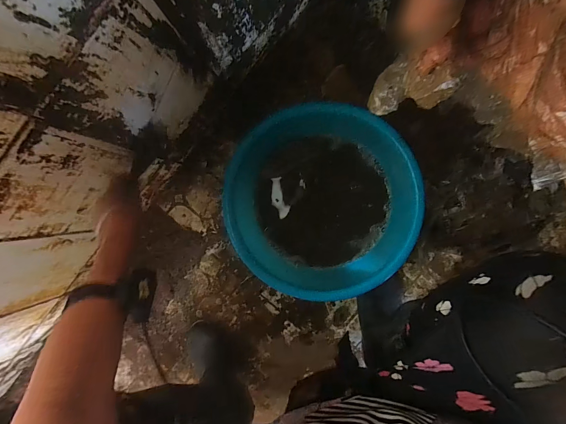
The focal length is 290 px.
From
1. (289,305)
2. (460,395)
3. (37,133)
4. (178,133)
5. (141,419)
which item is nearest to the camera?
(460,395)

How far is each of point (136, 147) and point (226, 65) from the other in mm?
242

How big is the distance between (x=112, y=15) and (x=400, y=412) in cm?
54.4

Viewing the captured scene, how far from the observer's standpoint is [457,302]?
325 mm

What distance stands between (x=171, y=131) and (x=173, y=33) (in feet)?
0.648

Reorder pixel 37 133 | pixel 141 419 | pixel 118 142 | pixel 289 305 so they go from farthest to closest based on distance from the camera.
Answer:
pixel 289 305 → pixel 118 142 → pixel 141 419 → pixel 37 133

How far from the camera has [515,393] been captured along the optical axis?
0.264 meters

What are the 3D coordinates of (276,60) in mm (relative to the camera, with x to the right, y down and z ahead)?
(-15, -368, 704)

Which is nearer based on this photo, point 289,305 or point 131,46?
point 131,46

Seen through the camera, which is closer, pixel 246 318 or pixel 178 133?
pixel 178 133

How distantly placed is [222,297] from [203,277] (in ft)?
0.224

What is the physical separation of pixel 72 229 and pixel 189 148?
0.951ft

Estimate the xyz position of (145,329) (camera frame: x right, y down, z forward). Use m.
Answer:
(-0.348, 0.298, 0.738)

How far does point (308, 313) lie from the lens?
680 millimetres

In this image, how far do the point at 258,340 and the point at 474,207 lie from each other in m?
0.544

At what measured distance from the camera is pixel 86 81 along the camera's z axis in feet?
1.206

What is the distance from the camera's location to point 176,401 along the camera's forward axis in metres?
0.483

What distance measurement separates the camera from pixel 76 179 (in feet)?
1.516

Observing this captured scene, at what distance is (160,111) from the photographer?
1.703 ft

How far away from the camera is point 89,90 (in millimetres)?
380

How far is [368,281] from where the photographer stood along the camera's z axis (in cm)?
54.8

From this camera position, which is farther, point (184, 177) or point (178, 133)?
point (184, 177)

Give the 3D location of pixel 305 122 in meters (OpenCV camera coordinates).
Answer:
(0.046, -0.185, 0.597)
